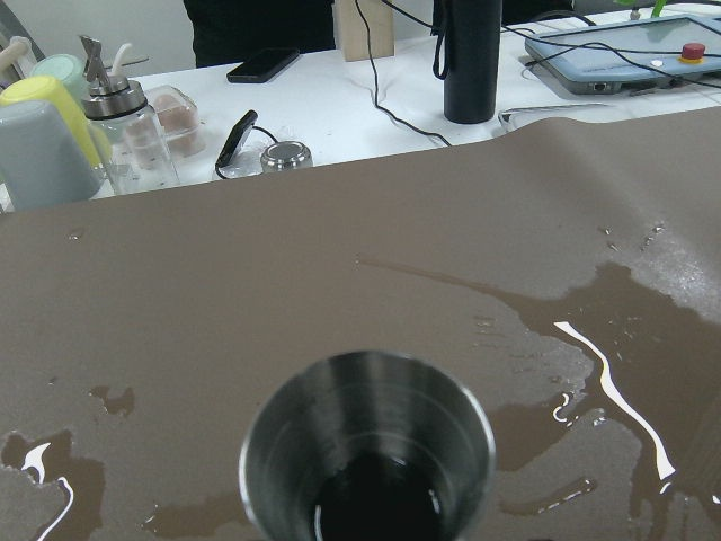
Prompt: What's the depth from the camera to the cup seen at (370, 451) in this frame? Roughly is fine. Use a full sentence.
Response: From the viewpoint of this photo, the cup seen at (370, 451) is 5 inches away.

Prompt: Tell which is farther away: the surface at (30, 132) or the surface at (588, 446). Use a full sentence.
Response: For the surface at (30, 132) versus the surface at (588, 446), the deeper object is the surface at (30, 132).

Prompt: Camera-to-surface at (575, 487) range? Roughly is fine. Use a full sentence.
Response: The distance from the camera to the surface at (575, 487) is 8 inches.

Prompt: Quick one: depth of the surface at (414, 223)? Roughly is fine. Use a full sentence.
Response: Along the camera's viewing axis, the surface at (414, 223) is 14 inches out.

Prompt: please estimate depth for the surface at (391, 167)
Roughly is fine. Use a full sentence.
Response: From the lens, the surface at (391, 167) is about 17 inches away.

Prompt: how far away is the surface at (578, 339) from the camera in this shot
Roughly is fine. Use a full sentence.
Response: The surface at (578, 339) has a depth from the camera of 10 inches.

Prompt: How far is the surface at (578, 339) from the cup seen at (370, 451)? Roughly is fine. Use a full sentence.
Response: distance from the surface at (578, 339) to the cup seen at (370, 451) is roughly 7 inches

